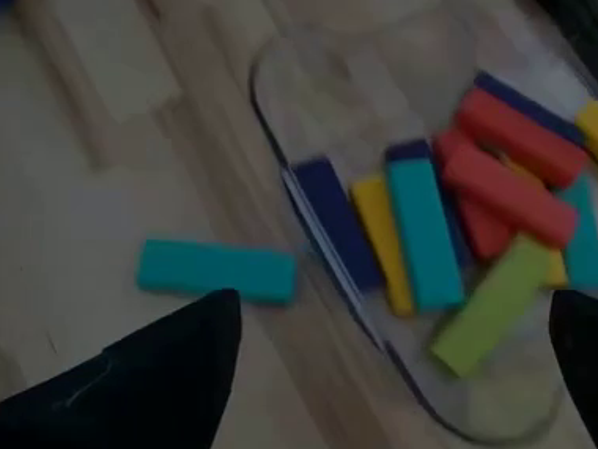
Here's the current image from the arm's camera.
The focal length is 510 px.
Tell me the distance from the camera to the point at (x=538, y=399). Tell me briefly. 10.3 in, roughly.
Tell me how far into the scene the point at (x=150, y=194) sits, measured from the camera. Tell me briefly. Estimated at 11.1 in.
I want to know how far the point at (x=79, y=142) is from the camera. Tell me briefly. The camera is 11.4 in from the point at (x=79, y=142).
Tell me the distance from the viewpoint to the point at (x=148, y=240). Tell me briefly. Somewhere near 10.3 in.
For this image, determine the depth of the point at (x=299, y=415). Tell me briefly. Roughly 10.0 in.
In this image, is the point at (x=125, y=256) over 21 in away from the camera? no
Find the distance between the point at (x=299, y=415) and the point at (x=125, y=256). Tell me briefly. Approximately 4.7 in.
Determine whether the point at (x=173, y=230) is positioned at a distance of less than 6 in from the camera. no
